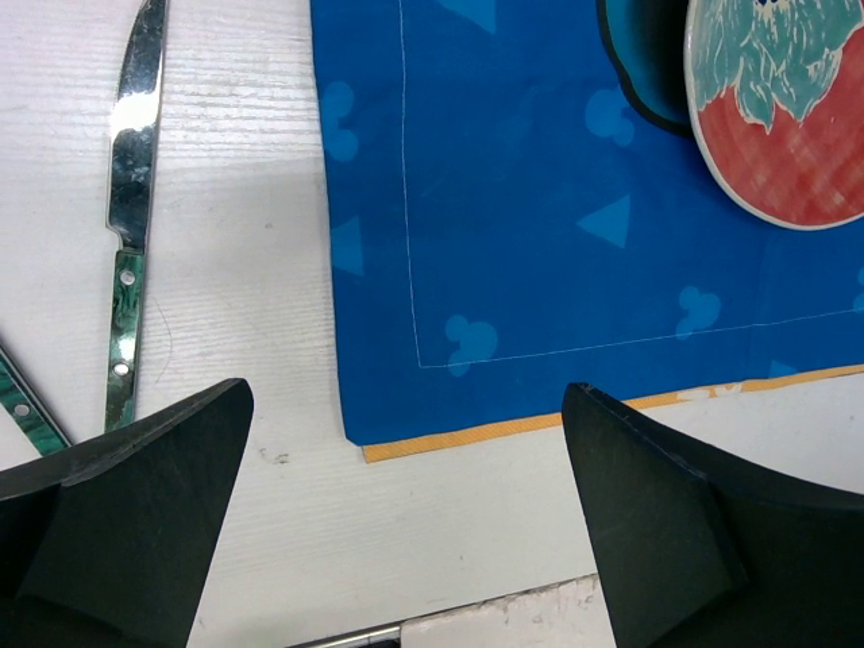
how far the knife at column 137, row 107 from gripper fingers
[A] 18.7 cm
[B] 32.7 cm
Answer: A
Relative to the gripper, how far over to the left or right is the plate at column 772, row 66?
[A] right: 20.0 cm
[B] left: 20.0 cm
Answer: A
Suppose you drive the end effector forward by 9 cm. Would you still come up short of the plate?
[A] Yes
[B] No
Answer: A
